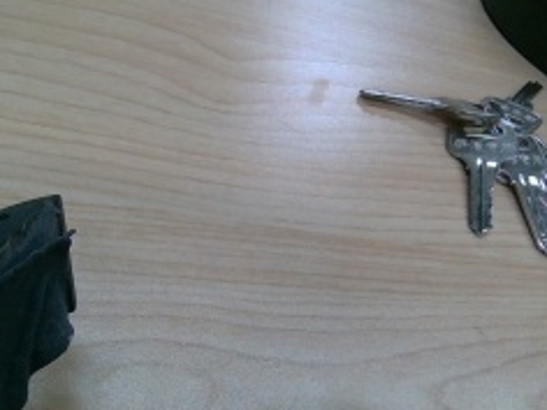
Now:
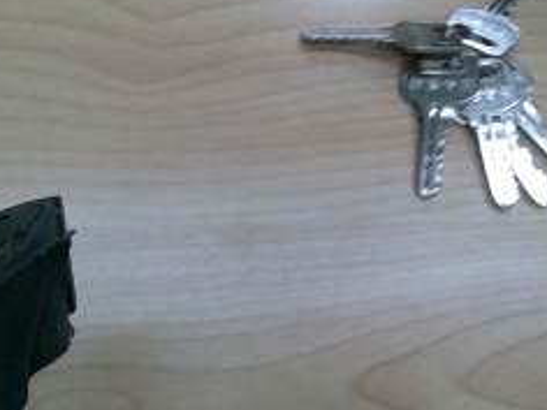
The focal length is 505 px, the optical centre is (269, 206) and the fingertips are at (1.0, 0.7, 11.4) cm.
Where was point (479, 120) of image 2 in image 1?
[518, 179]
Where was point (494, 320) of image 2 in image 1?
out of view
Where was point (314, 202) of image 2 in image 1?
[380, 224]
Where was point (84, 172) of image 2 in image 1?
[165, 165]
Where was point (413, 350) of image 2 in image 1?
[485, 368]
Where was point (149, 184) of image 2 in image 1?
[227, 184]
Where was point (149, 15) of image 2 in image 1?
[228, 54]
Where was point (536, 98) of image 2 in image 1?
out of view
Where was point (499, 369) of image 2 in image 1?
out of view
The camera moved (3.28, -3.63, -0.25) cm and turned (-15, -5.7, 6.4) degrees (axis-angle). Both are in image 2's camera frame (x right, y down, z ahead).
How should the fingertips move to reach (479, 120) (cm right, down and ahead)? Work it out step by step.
Match in image 1: (518, 179)
Lens distortion: small
Without the rotation = (518, 179) rotated by (15, 5.7, -6.4) degrees = (589, 1)
Parallax in y = 1 - 120 = -119 px
Pixels from centre = 1 - 206 = -205 px
Depth = (focal length * move down - pixels from centre * move ahead) / parallax = (505 * (-3.63) - (-205) * (-0.25)) / (-119) = (-1833.15 - 51.25) / (-119) = -1884.4 / (-119) = 15.8 cm
Right of the camera = (x - centre x) * depth / focal length = (479 - 269) * 15.8 / 505 = 6.6 cm
Down from the camera = (y - centre y) * depth / focal length = (120 - 206) * 15.8 / 505 = -2.7 cm
From the fingertips = (right, down, depth) - fingertips = (6.6, -2.7, 15.8) - (1.0, 0.7, 11.4) = (5.6, -3.4, 4.4) cm
Between the fingers? no
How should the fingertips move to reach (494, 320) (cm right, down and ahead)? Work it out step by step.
Match in image 1: out of view, so can't triangulate
Estimated depth ~ 13.5 cm
Right of the camera = (x - centre x) * depth / focal length = (494 - 269) * 13.5 / 505 = 6.0 cm
Down from the camera = (y - centre y) * depth / focal length = (320 - 206) * 13.5 / 505 = 3.0 cm
From the fingertips = (right, down, depth) - fingertips = (6.0, 3.0, 13.5) - (1.0, 0.7, 11.4) = (5.0, 2.3, 2.1) cm
Between the fingers? no
